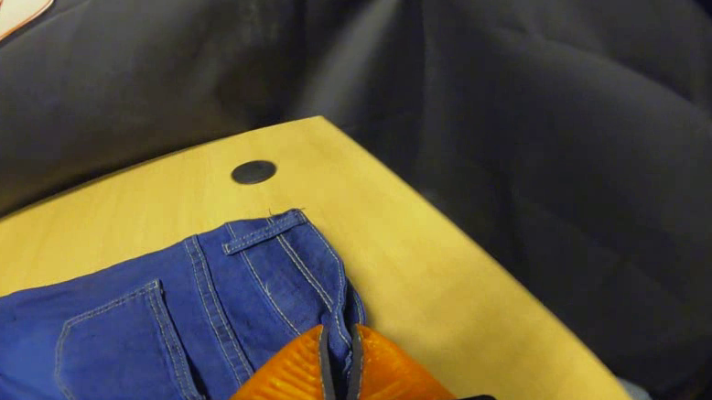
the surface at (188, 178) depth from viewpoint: 33.4 centimetres
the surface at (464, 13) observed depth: 45.8 centimetres
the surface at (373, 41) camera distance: 49.9 centimetres
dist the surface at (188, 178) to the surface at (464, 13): 61.1 centimetres
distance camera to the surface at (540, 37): 38.3 centimetres
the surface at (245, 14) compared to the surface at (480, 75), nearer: The surface at (245, 14)
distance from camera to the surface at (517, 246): 55.1 centimetres
